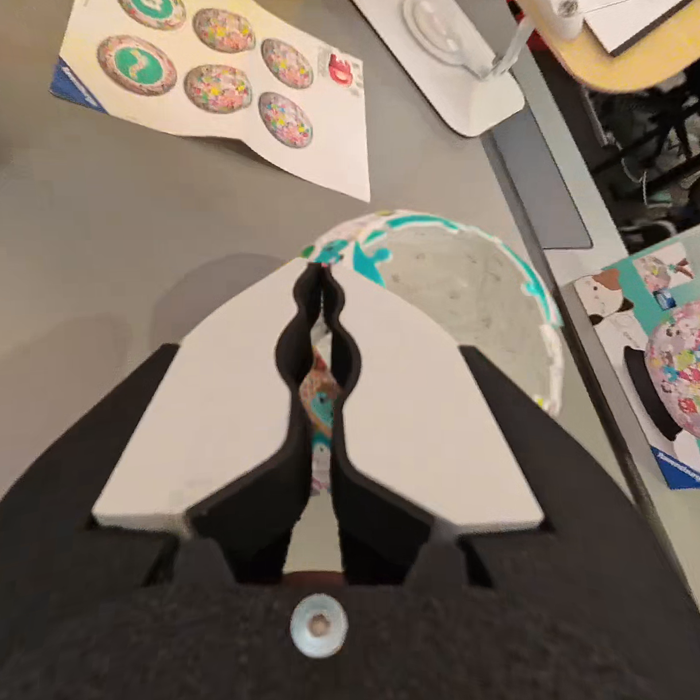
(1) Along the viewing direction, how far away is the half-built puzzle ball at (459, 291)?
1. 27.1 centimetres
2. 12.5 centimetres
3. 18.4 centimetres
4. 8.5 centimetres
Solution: 3.
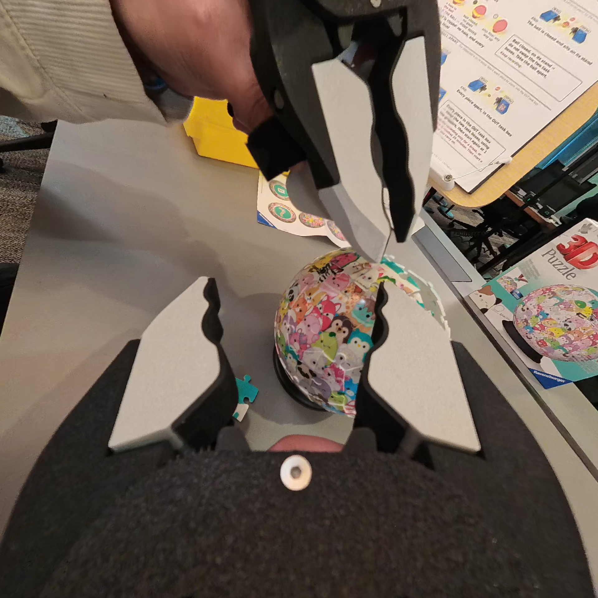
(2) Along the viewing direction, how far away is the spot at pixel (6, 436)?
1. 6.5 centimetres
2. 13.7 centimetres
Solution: 2.
